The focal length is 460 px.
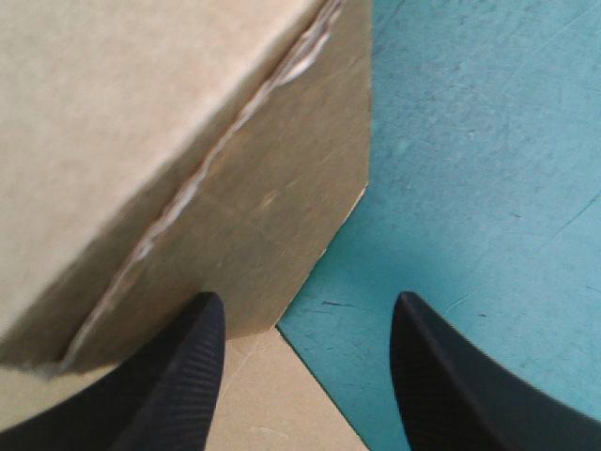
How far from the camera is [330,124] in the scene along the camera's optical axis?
0.125 metres

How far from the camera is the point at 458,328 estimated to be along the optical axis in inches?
9.79

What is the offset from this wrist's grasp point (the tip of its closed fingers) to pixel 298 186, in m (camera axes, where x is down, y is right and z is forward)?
(-0.037, -0.002, 0.013)

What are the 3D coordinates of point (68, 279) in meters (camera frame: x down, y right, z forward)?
(0.012, -0.036, 0.074)

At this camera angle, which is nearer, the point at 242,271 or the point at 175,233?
the point at 175,233

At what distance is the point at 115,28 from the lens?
8.3 centimetres

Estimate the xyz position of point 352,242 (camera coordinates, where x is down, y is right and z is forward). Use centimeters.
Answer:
(2.2, 3.0, 26.3)

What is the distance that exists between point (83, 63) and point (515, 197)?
8.83 inches

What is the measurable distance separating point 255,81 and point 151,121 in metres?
0.019

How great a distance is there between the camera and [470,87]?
0.254m

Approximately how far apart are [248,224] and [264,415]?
0.621 feet

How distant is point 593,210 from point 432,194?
7.9 cm

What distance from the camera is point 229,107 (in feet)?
0.262

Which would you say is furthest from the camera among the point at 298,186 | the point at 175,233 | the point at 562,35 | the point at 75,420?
the point at 562,35

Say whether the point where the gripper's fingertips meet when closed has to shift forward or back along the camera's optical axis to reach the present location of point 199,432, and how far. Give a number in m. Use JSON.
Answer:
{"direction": "back", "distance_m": 0.022}

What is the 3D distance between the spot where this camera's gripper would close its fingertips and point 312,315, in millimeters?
147

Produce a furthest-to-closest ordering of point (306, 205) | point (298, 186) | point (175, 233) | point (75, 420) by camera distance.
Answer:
1. point (306, 205)
2. point (298, 186)
3. point (175, 233)
4. point (75, 420)

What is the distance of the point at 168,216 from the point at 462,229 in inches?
7.89

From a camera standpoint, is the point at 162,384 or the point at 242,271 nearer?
the point at 162,384

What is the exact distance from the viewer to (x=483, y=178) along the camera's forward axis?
0.820 feet

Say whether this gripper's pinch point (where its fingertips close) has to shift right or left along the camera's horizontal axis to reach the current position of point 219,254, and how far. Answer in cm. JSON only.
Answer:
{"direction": "left", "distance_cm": 2.1}

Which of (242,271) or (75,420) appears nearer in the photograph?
(75,420)

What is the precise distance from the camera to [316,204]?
0.169 m

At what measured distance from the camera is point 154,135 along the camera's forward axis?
7.6 centimetres

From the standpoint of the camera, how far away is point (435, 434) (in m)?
0.088

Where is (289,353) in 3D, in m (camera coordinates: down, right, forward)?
(0.086, -0.006, 0.268)

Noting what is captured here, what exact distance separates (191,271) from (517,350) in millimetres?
201
